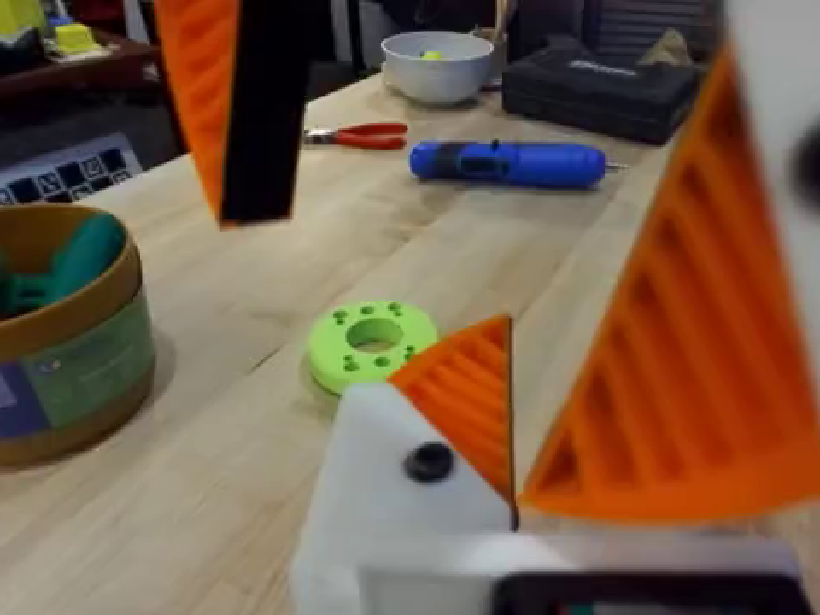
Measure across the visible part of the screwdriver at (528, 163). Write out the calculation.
Real size ~ 24.8 cm
Edges: (410, 160), (624, 167)
Apparent size = sqrt((624 - 410)**2 + (167 - 160)**2) = 214 px
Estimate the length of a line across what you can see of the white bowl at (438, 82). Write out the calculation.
Real size ~ 13.9 cm
Edges: (385, 67), (489, 67)
Apparent size = 489 - 385 = 104 px
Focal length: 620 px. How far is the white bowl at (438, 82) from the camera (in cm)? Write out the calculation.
Depth = focal length * real size / apparent size = 620 * 13.9 / 104 = 82.9 cm
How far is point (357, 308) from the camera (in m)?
0.445
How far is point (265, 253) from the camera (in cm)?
53.8
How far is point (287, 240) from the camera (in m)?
0.558
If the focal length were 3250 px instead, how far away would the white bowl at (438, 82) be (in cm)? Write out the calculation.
Depth = focal length * real size / apparent size = 3250 * 13.9 / 104 = 434.4 cm
